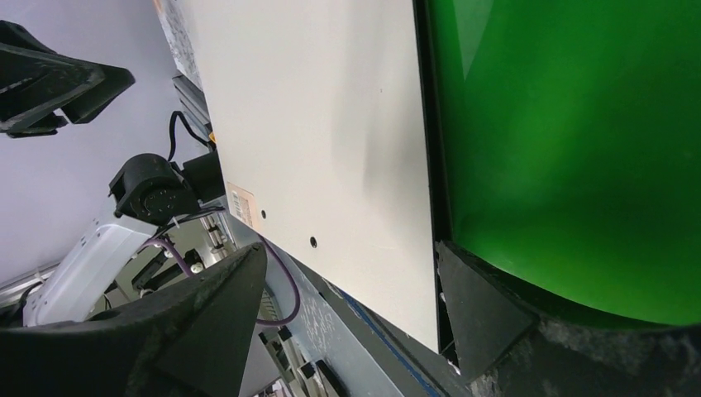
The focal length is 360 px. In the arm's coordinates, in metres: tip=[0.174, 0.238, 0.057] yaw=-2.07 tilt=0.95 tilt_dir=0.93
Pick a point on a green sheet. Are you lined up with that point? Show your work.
Green sheet: at (570, 74)
Spot straight below the gripper: (412, 212)
Error right in the picture ≈ 0.035 m
Error up in the picture ≈ 0.072 m
Picture right, in the arm's axes = (cos(yaw), sin(yaw)) = (cos(-2.07), sin(-2.07)) = (-0.479, -0.878)
Picture up, in the arm's axes = (-sin(yaw), cos(yaw)) = (0.878, -0.479)
Move = error right * picture right + error up * picture up = 0.035 * (-0.479, -0.878) + 0.072 * (0.878, -0.479) = (0.046, -0.065) m
Target = tip + move = (0.174, 0.238) + (0.046, -0.065) = (0.220, 0.173) m
Distance to move = sqrt(0.046^2 + (-0.065)^2) = 0.080 m
Lined up (within 0.02 m)? 0.080 >= 0.02, so no
